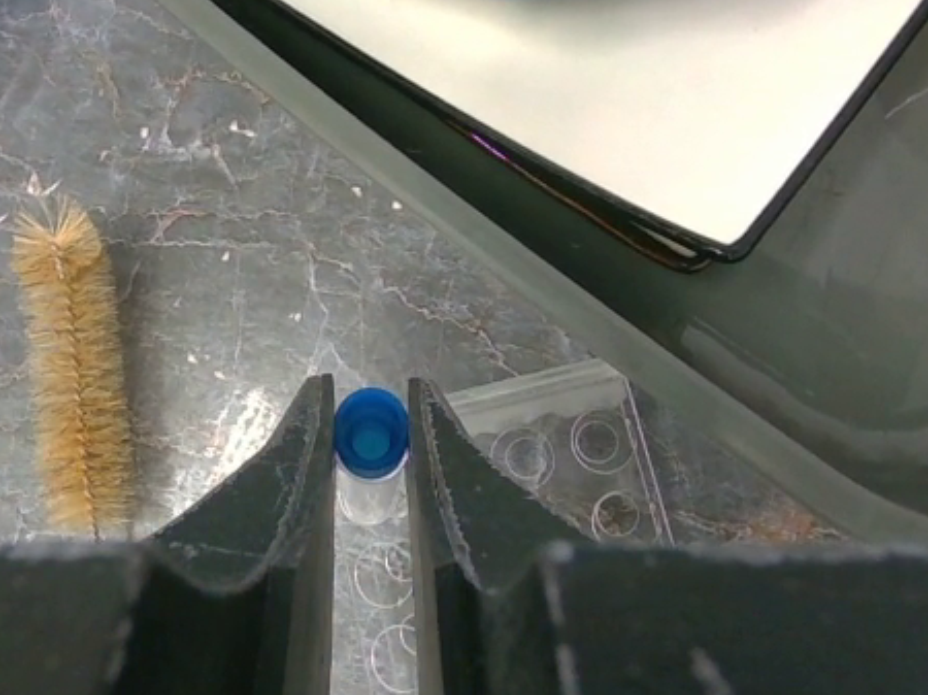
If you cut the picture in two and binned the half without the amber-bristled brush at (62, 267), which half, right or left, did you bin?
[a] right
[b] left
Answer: [a]
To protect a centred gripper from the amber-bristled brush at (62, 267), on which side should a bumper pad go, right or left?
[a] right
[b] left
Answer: [b]
